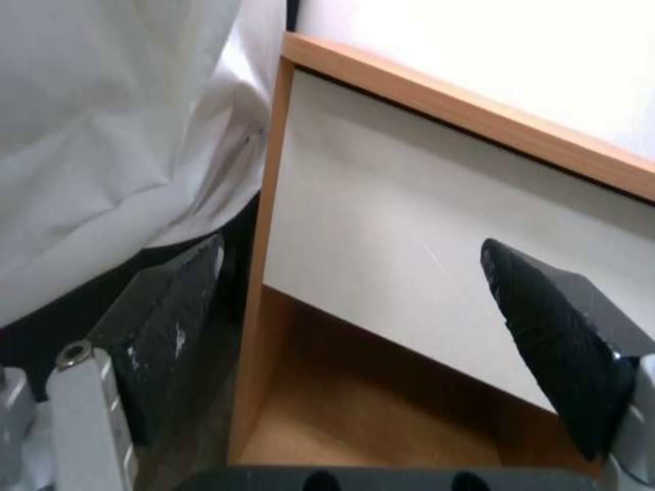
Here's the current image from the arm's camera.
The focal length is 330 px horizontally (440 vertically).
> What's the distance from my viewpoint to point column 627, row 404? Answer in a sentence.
Seen from the camera, point column 627, row 404 lies at a depth of 70 millimetres.
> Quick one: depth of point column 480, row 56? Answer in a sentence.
The distance from the camera to point column 480, row 56 comes out to 512 millimetres.
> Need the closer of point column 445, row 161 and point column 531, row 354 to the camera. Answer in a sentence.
The nearer to the camera, of point column 445, row 161 and point column 531, row 354, is point column 531, row 354.
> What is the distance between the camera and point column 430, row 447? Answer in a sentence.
Point column 430, row 447 lies at roughly 519 millimetres from the camera.
